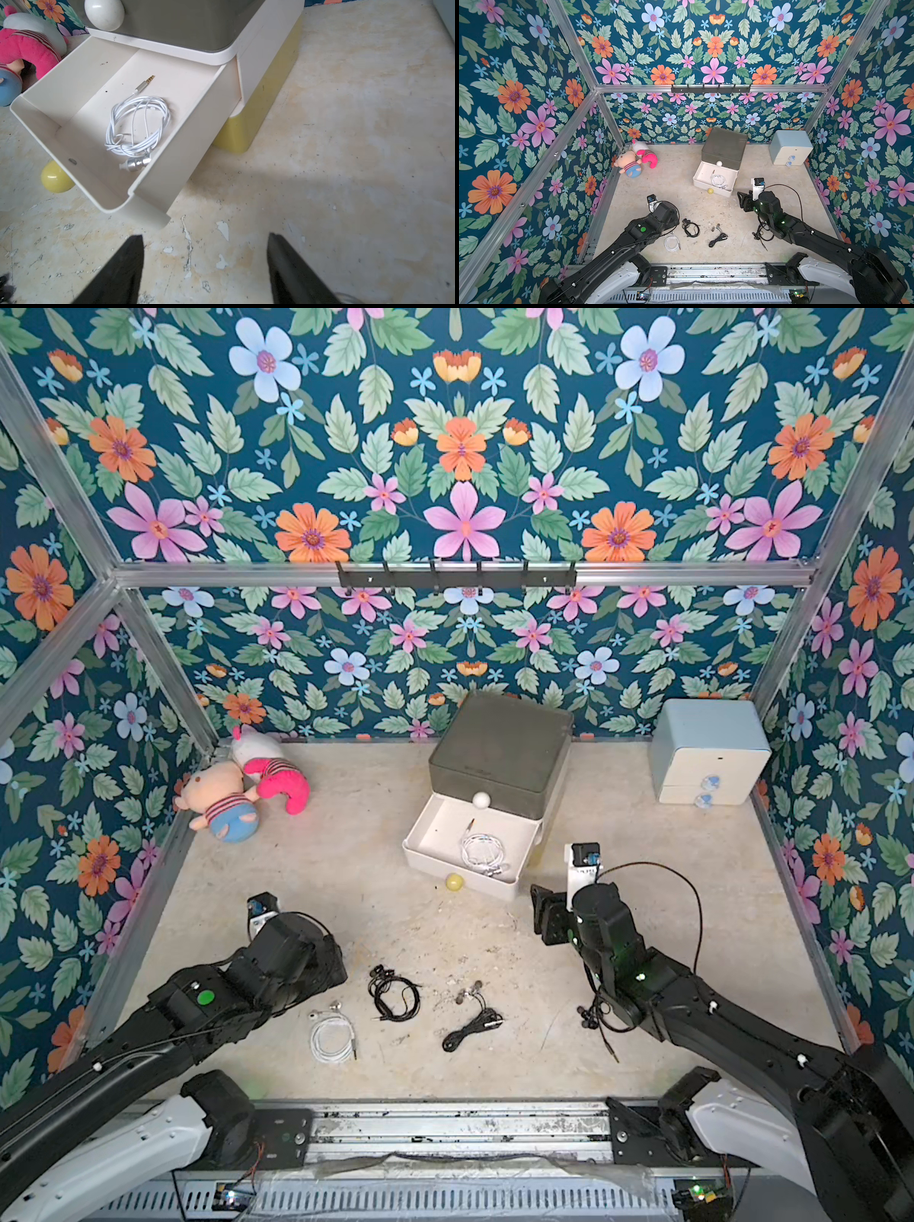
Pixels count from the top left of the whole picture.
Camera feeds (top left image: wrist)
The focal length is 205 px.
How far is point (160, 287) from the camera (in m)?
0.204
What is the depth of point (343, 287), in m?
0.171
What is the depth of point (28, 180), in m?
0.333
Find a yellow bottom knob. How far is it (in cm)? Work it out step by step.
Location: (54, 177)
Edges: (44, 167), (65, 191)
Size in the image = sqrt((65 - 44)^2 + (191 - 167)^2) = 32 px
Physical size ≈ 2.5 cm
Depth = focal length * physical size / size in the image = 205 * 2.5 / 32 = 16.0 cm
